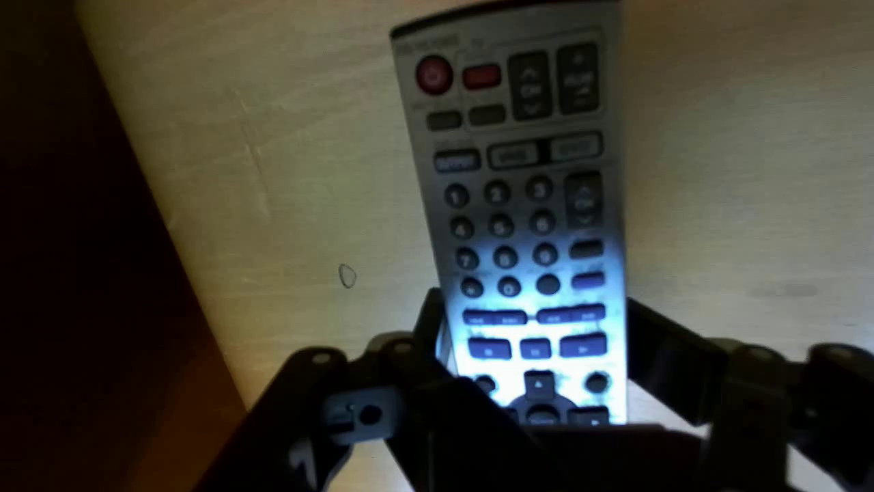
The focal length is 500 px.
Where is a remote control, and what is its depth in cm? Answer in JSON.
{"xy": [508, 70], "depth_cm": 11.1}
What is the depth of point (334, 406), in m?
0.108
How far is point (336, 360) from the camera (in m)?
0.116
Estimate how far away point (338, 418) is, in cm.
11.2
